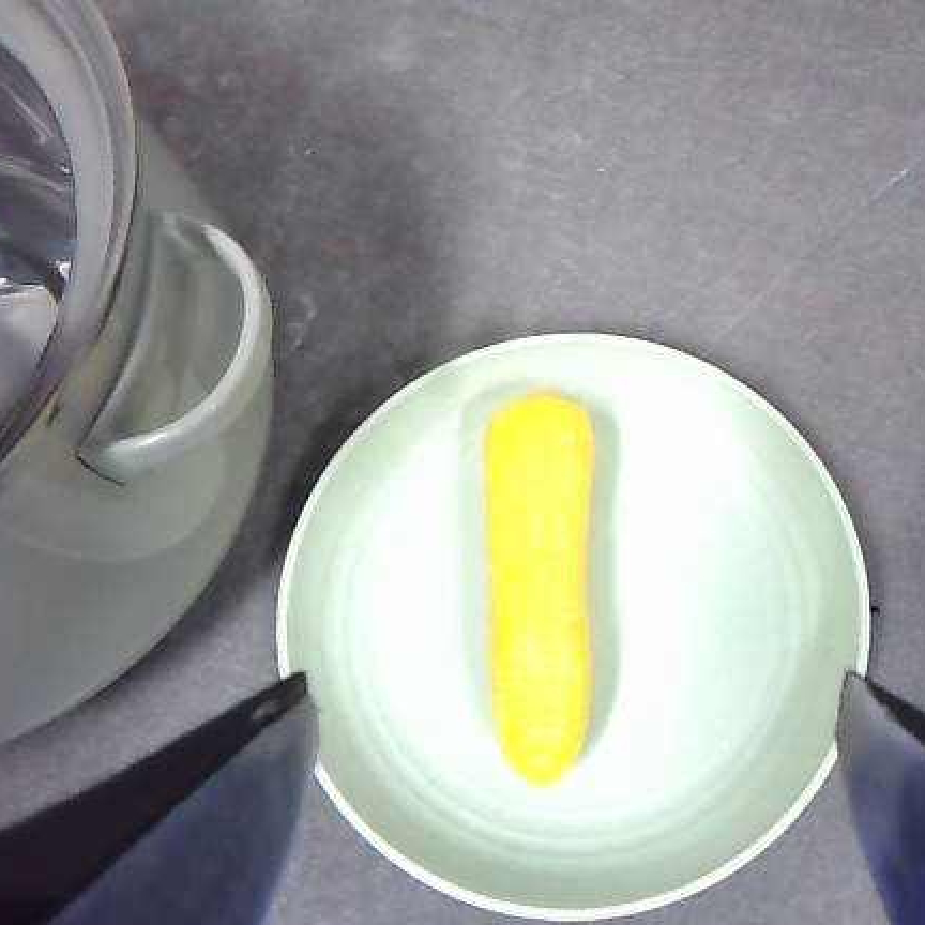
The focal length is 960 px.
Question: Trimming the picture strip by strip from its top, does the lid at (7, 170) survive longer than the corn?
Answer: no

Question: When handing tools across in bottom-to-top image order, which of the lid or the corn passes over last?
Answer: the lid

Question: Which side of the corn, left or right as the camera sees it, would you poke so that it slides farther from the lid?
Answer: left

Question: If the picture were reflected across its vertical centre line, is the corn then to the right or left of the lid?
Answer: left

